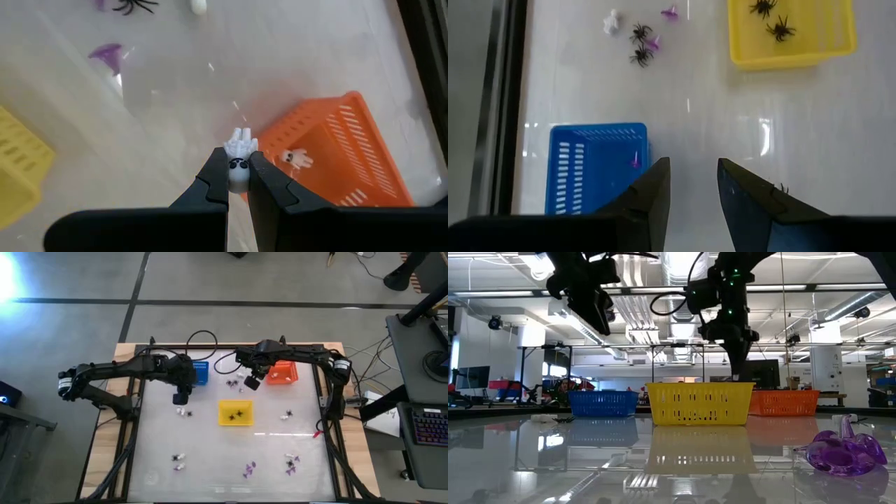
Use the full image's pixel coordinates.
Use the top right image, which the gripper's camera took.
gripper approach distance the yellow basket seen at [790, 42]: 0.191m.
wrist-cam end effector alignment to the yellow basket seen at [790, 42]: Right by 0.128m and up by 0.060m.
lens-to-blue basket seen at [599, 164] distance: 0.296m.
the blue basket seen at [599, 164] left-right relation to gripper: Left.
